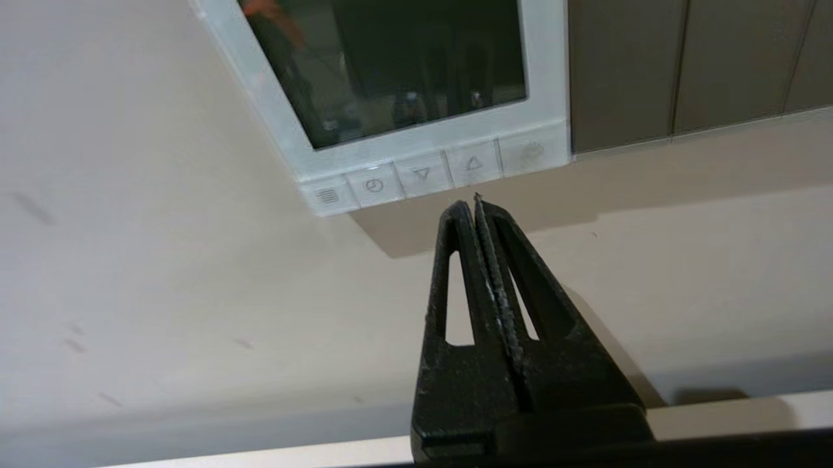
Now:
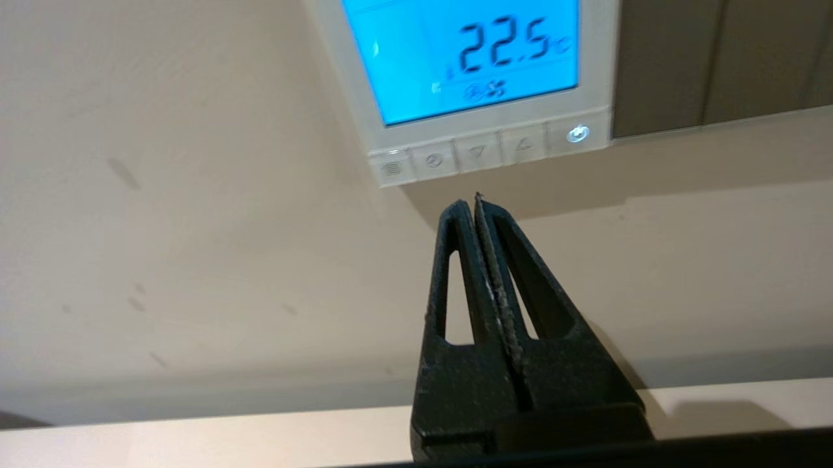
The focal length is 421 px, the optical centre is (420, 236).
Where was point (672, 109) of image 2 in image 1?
[637, 120]
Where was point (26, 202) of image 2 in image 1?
out of view
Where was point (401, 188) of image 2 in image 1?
[349, 217]
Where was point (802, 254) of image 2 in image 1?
[786, 264]
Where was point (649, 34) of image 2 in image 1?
[604, 36]
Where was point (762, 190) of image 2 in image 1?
[741, 201]
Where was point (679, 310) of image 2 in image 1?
[660, 326]
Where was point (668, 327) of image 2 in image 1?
[650, 344]
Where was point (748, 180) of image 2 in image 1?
[726, 190]
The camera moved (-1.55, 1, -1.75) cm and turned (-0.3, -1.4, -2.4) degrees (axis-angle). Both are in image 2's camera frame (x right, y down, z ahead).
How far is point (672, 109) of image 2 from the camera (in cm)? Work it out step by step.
In image 1: (637, 120)
Lens distortion: small
Corrected for the turn = (637, 120) rotated by (0.3, 1.4, 2.4) degrees = (655, 126)
Shift in x = 655 - 672 = -17 px
Pixels from centre = 655 - 420 = 235 px
Depth = (focal length × move right - pixels from centre × move ahead) / shift = (421 × (-1.55) - 235 × (-1.75)) / (-17) = (-652.55 - (-411.25)) / (-17) = -241.3 / (-17) = 14.2 cm
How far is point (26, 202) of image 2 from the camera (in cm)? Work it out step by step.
In image 1: out of view, so can't triangulate
Depth by eye ≈ 19.7 cm
